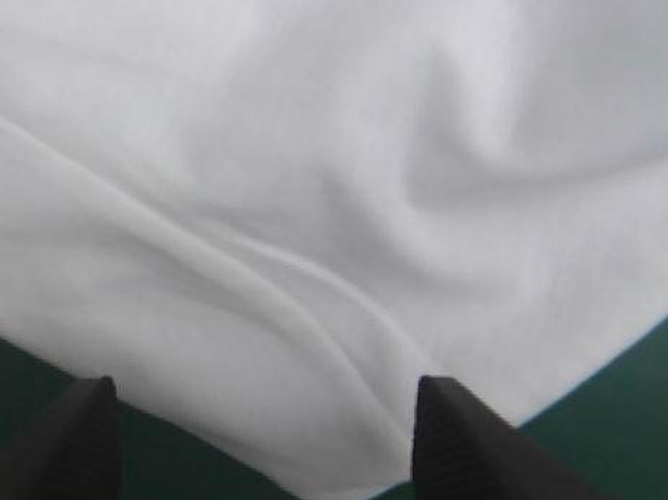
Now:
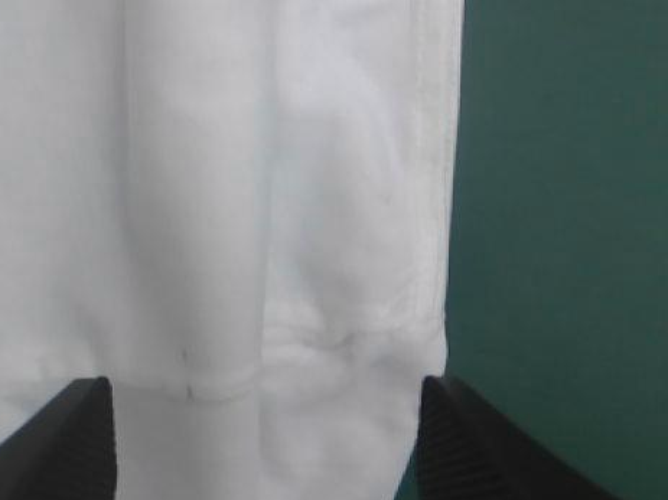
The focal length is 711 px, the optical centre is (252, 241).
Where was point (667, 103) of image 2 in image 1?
out of view
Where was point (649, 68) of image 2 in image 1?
out of view
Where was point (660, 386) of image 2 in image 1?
out of view
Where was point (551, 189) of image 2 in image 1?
out of view
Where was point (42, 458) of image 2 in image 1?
on the gripper
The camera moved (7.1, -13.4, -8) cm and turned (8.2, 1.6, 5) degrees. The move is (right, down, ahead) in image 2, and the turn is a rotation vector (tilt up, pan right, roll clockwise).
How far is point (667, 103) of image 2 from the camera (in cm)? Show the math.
In image 1: out of view, so can't triangulate
Depth ≈ 17.8 cm
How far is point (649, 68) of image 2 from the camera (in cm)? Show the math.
In image 1: out of view, so can't triangulate
Depth ≈ 17.7 cm
